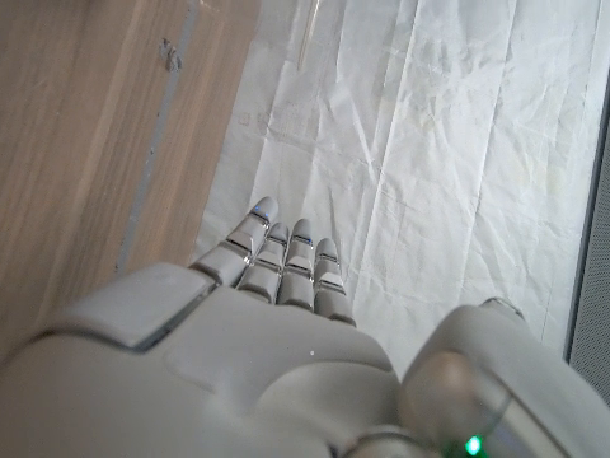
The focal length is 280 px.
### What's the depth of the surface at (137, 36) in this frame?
approximately 21.6 cm

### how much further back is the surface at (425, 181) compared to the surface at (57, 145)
approximately 43.2 cm

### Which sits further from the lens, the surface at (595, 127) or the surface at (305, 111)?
the surface at (595, 127)

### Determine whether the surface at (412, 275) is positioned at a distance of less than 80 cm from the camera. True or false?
true

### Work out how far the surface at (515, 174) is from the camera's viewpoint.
approximately 62.9 cm

